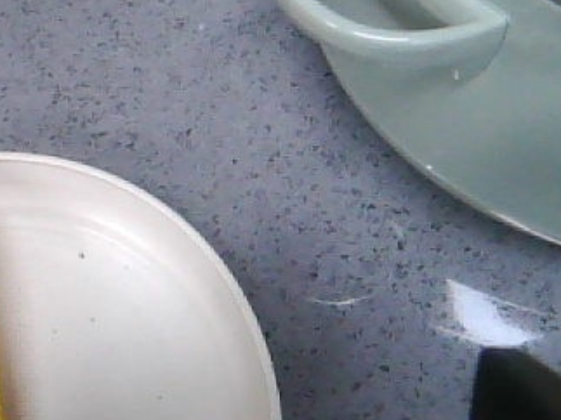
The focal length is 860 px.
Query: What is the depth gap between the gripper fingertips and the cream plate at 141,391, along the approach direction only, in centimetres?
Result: Approx. 14.2cm.
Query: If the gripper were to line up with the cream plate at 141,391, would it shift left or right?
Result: I'm going with left.
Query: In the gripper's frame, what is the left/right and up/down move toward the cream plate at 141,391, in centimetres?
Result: Go 2.7cm to the left and 9.3cm down.
